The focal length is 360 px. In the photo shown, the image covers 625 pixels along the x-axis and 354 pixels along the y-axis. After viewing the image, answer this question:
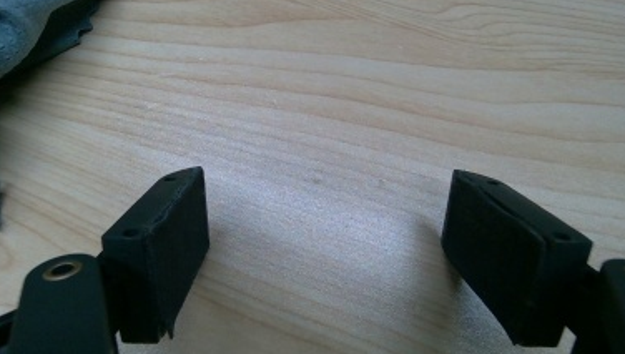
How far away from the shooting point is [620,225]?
0.112m

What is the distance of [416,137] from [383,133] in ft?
0.037

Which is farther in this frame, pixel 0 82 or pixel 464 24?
pixel 464 24

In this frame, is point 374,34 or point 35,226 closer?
point 35,226

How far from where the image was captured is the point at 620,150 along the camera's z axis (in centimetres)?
12.5

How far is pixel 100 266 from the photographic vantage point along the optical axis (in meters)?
0.059

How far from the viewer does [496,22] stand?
0.155 metres

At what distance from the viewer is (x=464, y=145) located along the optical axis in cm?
12.4

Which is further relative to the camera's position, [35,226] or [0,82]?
[0,82]

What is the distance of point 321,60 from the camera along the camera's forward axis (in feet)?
0.459

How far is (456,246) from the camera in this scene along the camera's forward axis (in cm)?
9.2

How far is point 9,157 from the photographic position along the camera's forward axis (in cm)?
11.4

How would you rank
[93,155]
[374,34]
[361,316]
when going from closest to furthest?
1. [361,316]
2. [93,155]
3. [374,34]

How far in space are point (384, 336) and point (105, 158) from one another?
10.1 cm

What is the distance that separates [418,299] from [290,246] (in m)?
0.038

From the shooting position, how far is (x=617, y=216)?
113mm

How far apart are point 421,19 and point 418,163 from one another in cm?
7.2

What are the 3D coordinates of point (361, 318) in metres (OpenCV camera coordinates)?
(0.013, 0.037, 0.095)

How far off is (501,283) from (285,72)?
0.100 meters

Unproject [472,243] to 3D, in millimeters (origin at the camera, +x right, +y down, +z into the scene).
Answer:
(35, 15, 81)

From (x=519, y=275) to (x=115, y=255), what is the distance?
0.236 ft

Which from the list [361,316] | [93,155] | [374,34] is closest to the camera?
[361,316]

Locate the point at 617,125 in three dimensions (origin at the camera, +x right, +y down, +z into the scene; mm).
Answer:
(107, -18, 131)
